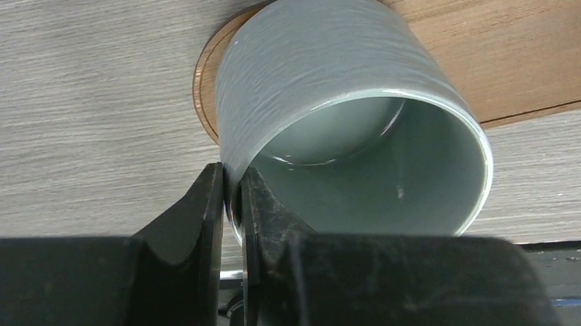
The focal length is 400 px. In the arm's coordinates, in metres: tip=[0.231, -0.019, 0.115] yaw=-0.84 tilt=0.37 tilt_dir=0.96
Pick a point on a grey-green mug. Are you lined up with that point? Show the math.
Grey-green mug: at (326, 75)
Spot straight below the gripper: (245, 68)
Gap right in the picture ≈ 0.031 m
Gap up in the picture ≈ 0.042 m
Picture right, in the arm's axes = (cos(yaw), sin(yaw)) = (cos(-0.84), sin(-0.84)) = (0.667, -0.745)
Picture up, in the arm's axes = (-sin(yaw), cos(yaw)) = (0.745, 0.667)
Move = gap right · picture right + gap up · picture up = 0.031 · (0.667, -0.745) + 0.042 · (0.745, 0.667) = (0.052, 0.005) m
Target = tip + move = (0.231, -0.019) + (0.052, 0.005) = (0.283, -0.014) m
Length of the move = √(0.052² + 0.005²) = 0.052 m
Lined up (within 0.02 m)? 0.052 ≥ 0.02, so no
